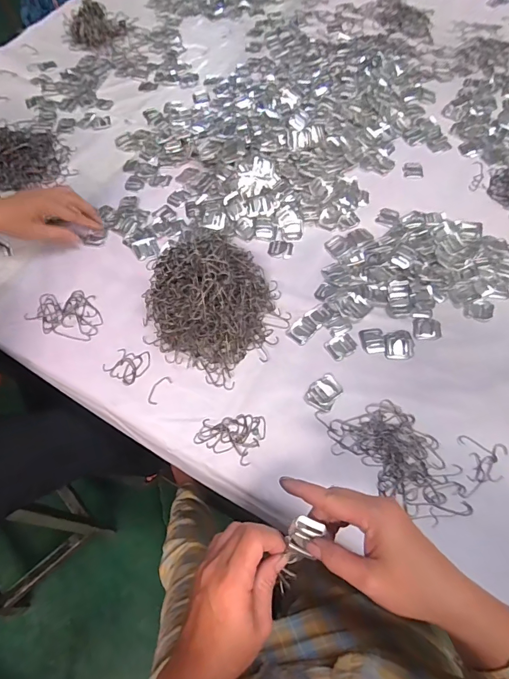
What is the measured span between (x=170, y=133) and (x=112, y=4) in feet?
1.651

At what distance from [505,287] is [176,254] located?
1.461ft

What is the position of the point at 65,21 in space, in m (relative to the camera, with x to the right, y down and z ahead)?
(-0.396, -0.658, 0.921)

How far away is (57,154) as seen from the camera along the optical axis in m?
0.726

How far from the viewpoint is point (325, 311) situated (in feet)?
1.829

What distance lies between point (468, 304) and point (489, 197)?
0.217m

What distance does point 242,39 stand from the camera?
910 millimetres

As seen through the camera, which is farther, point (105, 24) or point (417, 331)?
point (105, 24)

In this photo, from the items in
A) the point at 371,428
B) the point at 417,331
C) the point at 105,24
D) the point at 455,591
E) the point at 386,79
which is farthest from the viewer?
the point at 105,24

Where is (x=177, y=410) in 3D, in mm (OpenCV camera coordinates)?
(-94, 88, 488)

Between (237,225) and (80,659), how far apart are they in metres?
1.123

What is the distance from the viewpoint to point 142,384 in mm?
508

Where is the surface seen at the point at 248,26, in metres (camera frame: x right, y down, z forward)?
(-0.014, -0.649, 0.930)

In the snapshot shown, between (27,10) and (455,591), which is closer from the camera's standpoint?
(455,591)

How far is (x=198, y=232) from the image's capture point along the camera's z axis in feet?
2.085

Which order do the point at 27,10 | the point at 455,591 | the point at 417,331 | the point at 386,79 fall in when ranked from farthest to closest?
the point at 27,10 > the point at 386,79 > the point at 417,331 > the point at 455,591

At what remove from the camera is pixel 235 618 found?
0.271 meters

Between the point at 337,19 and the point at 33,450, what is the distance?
104.6cm

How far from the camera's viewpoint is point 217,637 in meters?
0.269

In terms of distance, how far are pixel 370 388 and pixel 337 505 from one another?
231mm

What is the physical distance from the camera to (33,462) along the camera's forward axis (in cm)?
58.8

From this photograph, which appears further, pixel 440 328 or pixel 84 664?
pixel 84 664

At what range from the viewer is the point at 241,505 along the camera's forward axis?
0.470 m
